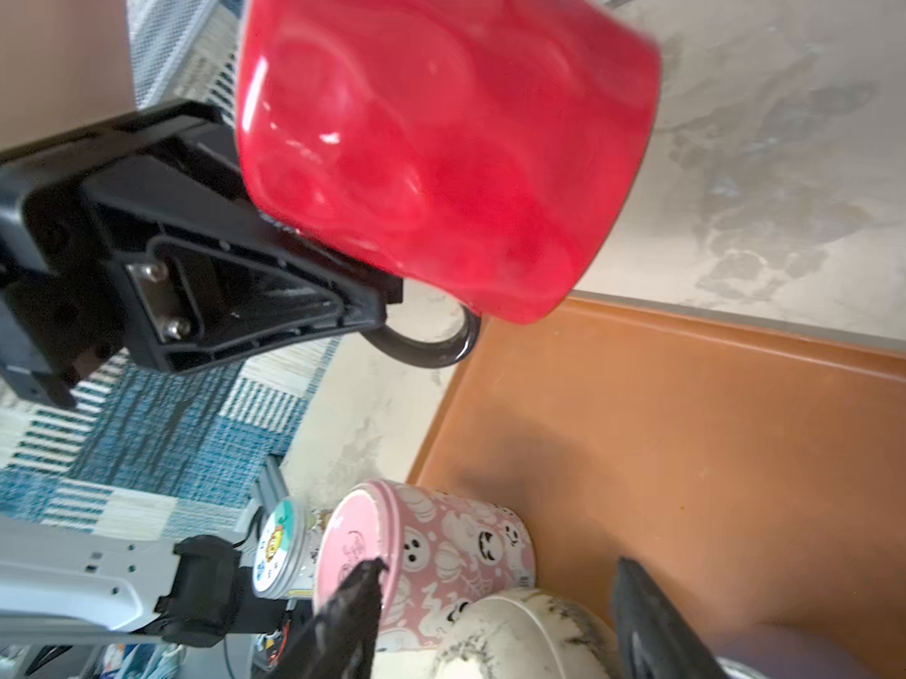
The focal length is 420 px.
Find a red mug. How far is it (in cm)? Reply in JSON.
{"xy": [448, 105], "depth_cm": 8.8}
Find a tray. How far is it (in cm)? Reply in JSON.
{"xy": [855, 495], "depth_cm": 18.6}
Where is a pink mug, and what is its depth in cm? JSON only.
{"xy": [452, 547], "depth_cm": 24.5}
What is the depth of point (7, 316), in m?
0.11
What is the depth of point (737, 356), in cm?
24.3
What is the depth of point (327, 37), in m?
0.08
